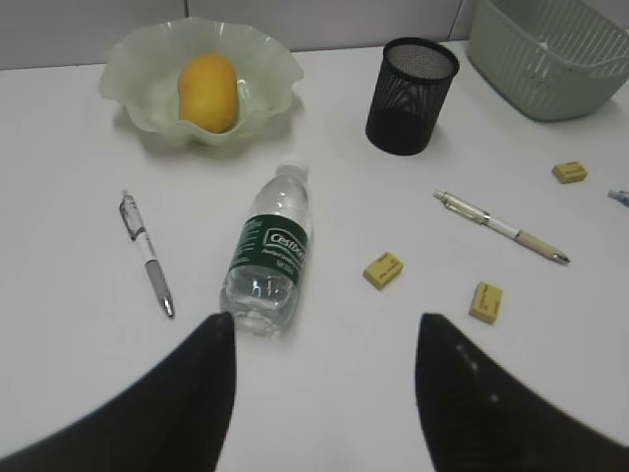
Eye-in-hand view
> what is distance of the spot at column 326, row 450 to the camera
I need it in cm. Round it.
33cm
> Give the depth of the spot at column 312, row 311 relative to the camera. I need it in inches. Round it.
16in
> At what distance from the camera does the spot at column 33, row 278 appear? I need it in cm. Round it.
40cm
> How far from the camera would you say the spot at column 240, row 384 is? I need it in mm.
358mm
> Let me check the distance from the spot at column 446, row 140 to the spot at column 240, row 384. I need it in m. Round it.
0.38m
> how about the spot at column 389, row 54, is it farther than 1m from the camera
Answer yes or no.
no
